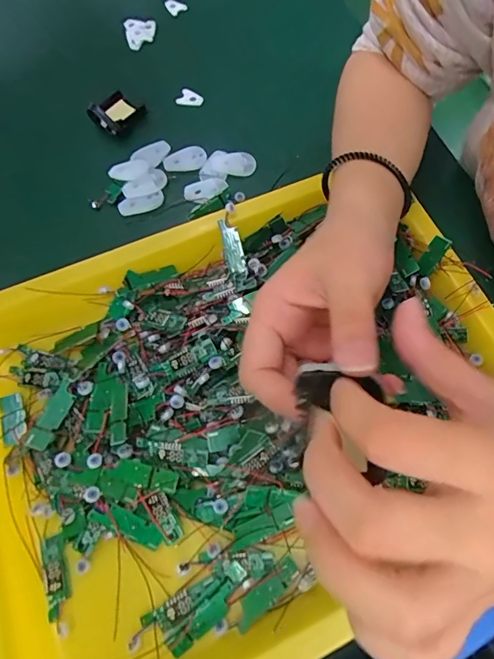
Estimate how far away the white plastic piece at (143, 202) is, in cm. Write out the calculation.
Edge pixels: (117, 210), (164, 199)
Physical size ≈ 3.9 cm
Size in pixels = sqrt((164 - 117)^2 + (210 - 199)^2) = 48 px
Focal length ≈ 440 px
Distance = focal length * physical size / size in pixels = 440 * 3.9 / 48 = 35.8 cm
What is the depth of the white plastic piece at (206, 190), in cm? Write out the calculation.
Edge pixels: (184, 198), (226, 182)
Physical size ≈ 3.7 cm
Size in pixels = sqrt((226 - 184)^2 + (198 - 182)^2) = 45 px
Distance = focal length * physical size / size in pixels = 440 * 3.7 / 45 = 36.2 cm
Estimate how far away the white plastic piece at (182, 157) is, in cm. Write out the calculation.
Edge pixels: (162, 164), (207, 155)
Physical size ≈ 3.8 cm
Size in pixels = sqrt((207 - 162)^2 + (164 - 155)^2) = 46 px
Distance = focal length * physical size / size in pixels = 440 * 3.8 / 46 = 36.3 cm
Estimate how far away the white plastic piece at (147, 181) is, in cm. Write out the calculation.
Edge pixels: (124, 196), (166, 174)
Physical size ≈ 3.8 cm
Size in pixels = sqrt((166 - 124)^2 + (196 - 174)^2) = 47 px
Distance = focal length * physical size / size in pixels = 440 * 3.8 / 47 = 35.6 cm
